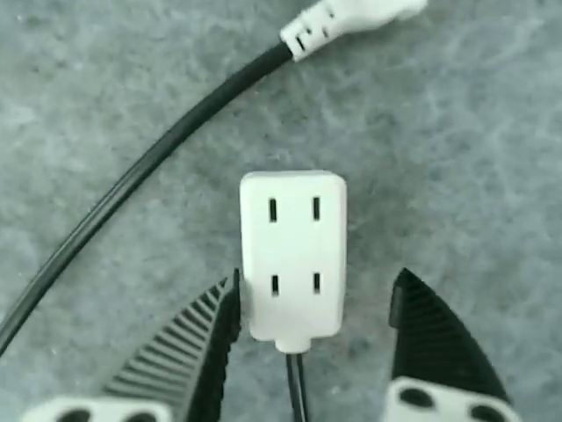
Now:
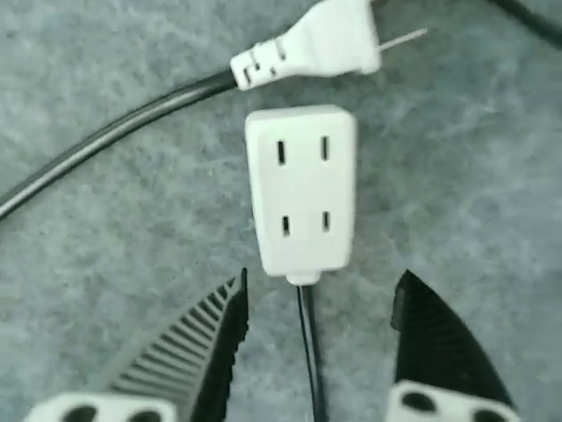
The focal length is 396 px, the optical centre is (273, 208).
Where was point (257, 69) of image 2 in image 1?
[309, 33]
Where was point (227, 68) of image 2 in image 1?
[278, 41]
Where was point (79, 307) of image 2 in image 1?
hidden
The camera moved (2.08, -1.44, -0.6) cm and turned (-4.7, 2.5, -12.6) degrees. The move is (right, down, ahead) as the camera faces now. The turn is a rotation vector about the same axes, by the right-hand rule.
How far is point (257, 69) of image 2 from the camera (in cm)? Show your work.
Same point in image 1: (309, 33)
Lens distortion: small
With the camera's turn undone = (309, 33) rotated by (4.7, -2.5, 12.6) degrees = (335, 5)
Shift in x = 335 - 257 = 78 px
Pixels from centre = 335 - 273 = 62 px
Depth = (focal length · move right - pixels from centre · move ahead) / shift = (396 · 2.08 - 62 · (-0.6)) / 78 = (823.68 - (-37.2)) / 78 = 860.88 / 78 = 11.0 cm
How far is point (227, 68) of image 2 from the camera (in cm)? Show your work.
Same point in image 1: (278, 41)
Lens distortion: small
With the camera's turn undone = (278, 41) rotated by (4.7, -2.5, 12.6) degrees = (302, 5)
Shift in x = 302 - 227 = 75 px
Pixels from centre = 302 - 273 = 29 px
Depth = (focal length · move right - pixels from centre · move ahead) / shift = (396 · 2.08 - 29 · (-0.6)) / 75 = (823.68 - (-17.4)) / 75 = 841.08 / 75 = 11.2 cm
